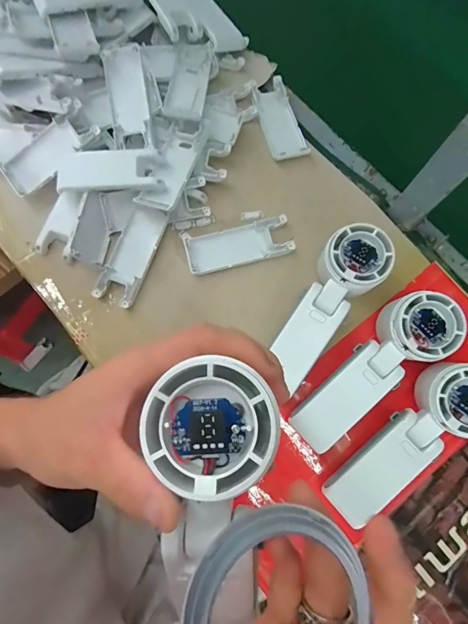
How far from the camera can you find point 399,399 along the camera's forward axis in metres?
0.33

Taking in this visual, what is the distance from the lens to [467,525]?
12.10 inches

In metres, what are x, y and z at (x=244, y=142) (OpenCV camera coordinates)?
(0.011, -0.185, 0.383)

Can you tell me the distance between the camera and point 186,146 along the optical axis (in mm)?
359

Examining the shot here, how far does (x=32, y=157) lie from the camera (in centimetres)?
35.5

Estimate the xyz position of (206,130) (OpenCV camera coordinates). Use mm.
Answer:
(-27, -180, 349)

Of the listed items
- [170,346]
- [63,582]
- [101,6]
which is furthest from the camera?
[101,6]

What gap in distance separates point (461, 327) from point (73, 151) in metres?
0.39

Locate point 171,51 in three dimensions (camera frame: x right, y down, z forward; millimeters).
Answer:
(-67, -279, 376)

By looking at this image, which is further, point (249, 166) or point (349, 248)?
point (249, 166)

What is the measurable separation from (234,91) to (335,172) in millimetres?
141

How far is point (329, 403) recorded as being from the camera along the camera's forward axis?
0.988ft

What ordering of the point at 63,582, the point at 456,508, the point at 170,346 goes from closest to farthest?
the point at 170,346 → the point at 63,582 → the point at 456,508

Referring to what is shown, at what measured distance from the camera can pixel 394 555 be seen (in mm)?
113

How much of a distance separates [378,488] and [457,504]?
86mm

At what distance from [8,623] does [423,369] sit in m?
0.35

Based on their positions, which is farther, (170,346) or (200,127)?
(200,127)

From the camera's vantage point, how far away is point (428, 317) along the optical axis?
29.1 centimetres

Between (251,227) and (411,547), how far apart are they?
0.32 m

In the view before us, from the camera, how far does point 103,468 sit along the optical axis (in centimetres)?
14.5

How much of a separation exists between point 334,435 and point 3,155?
0.42 m

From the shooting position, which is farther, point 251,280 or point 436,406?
point 251,280

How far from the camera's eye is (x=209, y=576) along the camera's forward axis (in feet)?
0.41
